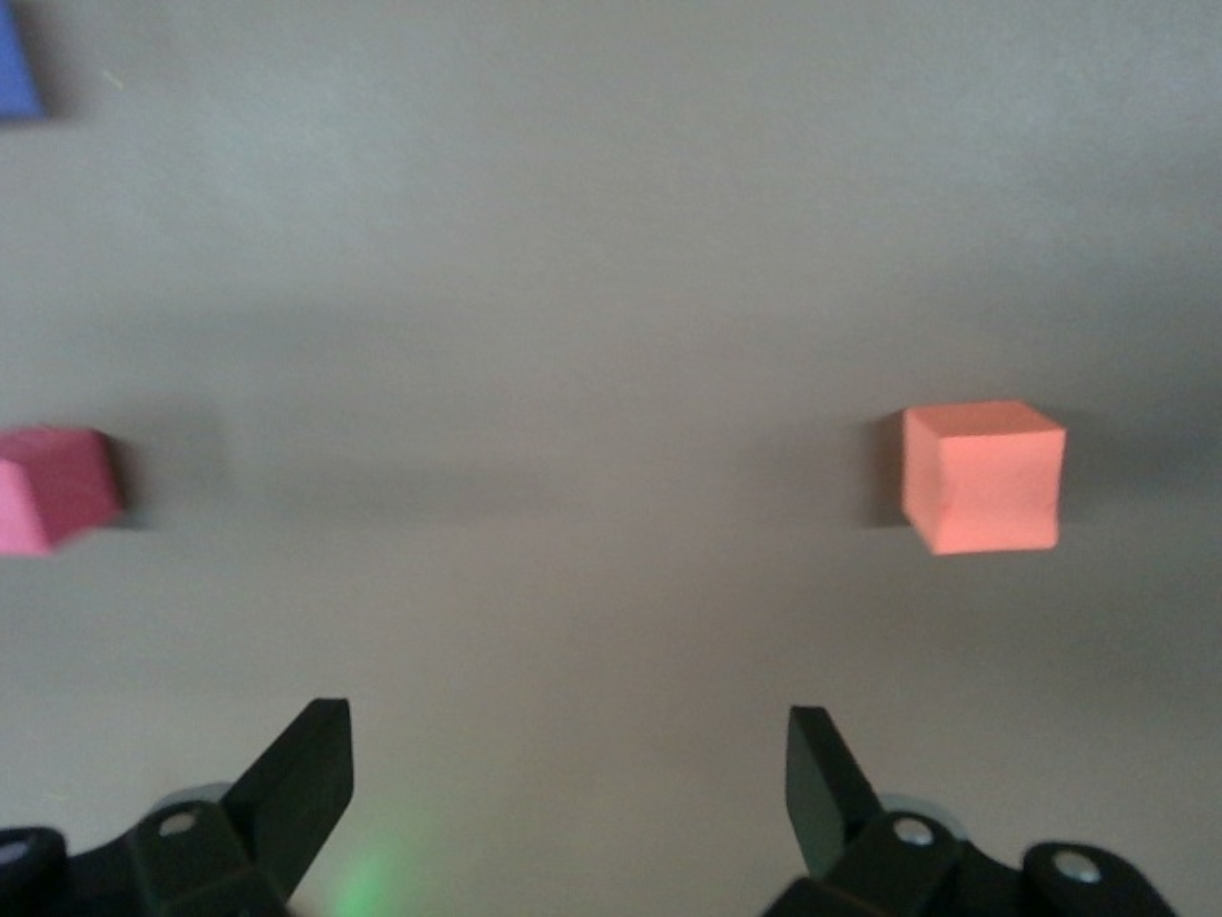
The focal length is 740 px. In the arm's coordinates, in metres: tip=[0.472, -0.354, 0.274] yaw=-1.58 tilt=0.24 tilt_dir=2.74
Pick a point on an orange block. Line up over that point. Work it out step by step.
Orange block: pixel (982, 463)
Where the gripper would land: (642, 430)
Error right in the picture: about 0.168 m
Error up in the picture: about 0.000 m
Picture right, in the arm's axes = (cos(yaw), sin(yaw)) = (cos(-1.58), sin(-1.58)) = (-0.009, -1.000)
Picture up, in the arm's axes = (-sin(yaw), cos(yaw)) = (1.000, -0.009)
Move = error right * picture right + error up * picture up = 0.168 * (-0.009, -1.000) + 0.000 * (1.000, -0.009) = (-0.002, -0.168) m
Goal = tip + move = (0.472, -0.354) + (-0.002, -0.168) = (0.470, -0.522) m
Length of the move = sqrt((-0.002)^2 + (-0.168)^2) = 0.168 m
Lined up before the move (within 0.02 m)? 0.168 >= 0.02, so no
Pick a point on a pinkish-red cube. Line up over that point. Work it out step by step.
Pinkish-red cube: pixel (58, 482)
Where the gripper would land: (642, 430)
Error right in the picture: about -0.344 m
Error up in the picture: about -0.025 m
Picture right, in the arm's axes = (cos(yaw), sin(yaw)) = (cos(-1.58), sin(-1.58)) = (-0.009, -1.000)
Picture up, in the arm's axes = (-sin(yaw), cos(yaw)) = (1.000, -0.009)
Move = error right * picture right + error up * picture up = -0.344 * (-0.009, -1.000) + (-0.025) * (1.000, -0.009) = (-0.022, 0.344) m
Goal = tip + move = (0.472, -0.354) + (-0.022, 0.344) = (0.450, -0.010) m
Length of the move = sqrt((-0.022)^2 + 0.344^2) = 0.345 m
Lined up before the move (within 0.02 m)? 0.345 >= 0.02, so no
